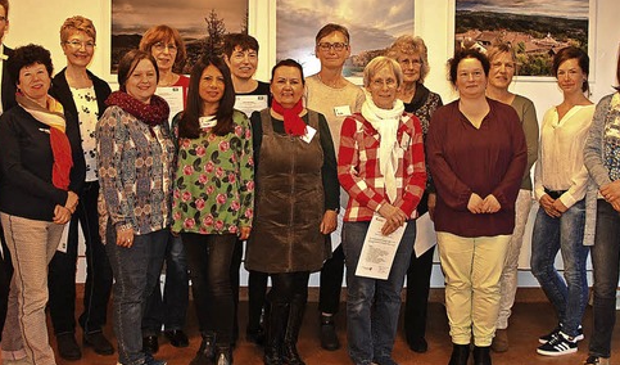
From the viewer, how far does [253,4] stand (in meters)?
5.49

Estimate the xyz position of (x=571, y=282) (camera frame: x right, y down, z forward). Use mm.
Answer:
(1441, 547, 4147)

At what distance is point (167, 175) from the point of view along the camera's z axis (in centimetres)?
355

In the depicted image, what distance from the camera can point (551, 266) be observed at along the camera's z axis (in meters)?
4.32

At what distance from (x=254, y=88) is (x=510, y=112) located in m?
1.40

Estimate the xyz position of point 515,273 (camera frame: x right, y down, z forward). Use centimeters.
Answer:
(119, 53, 439)

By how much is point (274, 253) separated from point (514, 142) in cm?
129

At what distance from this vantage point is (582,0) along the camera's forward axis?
18.1 ft

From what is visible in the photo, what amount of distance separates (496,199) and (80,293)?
11.2ft

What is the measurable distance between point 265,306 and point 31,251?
134 centimetres

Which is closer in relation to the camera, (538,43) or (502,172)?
(502,172)

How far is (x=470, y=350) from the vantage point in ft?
13.4

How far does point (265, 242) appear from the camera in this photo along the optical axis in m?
3.72

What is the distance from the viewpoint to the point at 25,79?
345cm

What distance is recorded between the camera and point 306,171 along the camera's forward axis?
3694 mm

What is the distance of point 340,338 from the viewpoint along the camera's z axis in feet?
15.0

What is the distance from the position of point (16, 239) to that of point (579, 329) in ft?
10.1

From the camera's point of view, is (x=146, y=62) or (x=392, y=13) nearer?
(x=146, y=62)

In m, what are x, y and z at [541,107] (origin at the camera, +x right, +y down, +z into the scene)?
(1.72, -0.56, 5.63)

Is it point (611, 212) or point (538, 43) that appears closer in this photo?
point (611, 212)

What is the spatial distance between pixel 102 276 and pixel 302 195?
4.35ft
